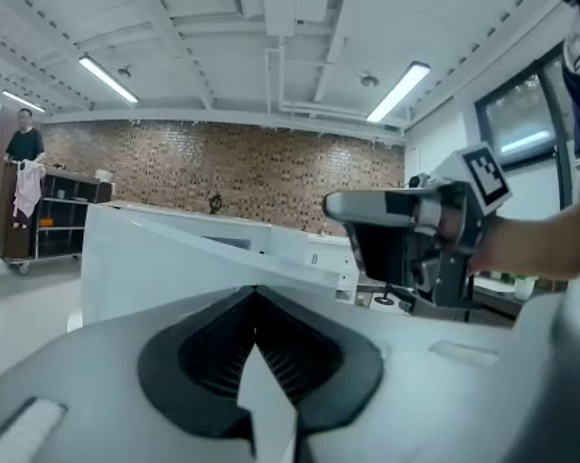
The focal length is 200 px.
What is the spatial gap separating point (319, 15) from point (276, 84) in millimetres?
1569

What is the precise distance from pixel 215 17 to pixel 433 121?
3.19 metres

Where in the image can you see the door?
[170, 267]

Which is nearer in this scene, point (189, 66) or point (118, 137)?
point (189, 66)

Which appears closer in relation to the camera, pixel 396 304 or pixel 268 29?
pixel 268 29

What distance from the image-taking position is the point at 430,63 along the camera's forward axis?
5.367ft

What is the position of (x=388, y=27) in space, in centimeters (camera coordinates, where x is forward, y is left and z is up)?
(128.7, -107.9, 194.1)

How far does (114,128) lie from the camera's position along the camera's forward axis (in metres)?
2.79

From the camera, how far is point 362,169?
313.7cm

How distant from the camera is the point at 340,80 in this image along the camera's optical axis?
224.3 cm

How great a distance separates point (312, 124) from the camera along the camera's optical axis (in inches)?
116.01

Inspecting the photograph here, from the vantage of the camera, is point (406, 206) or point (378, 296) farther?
point (378, 296)

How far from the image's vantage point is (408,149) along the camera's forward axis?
119.87 inches

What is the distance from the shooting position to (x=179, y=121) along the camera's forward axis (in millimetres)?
2898

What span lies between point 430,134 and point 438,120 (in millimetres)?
250

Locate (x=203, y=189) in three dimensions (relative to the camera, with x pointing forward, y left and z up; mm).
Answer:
(3003, 1401, 667)

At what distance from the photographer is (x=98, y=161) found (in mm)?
2799

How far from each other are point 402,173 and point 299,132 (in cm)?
191.3
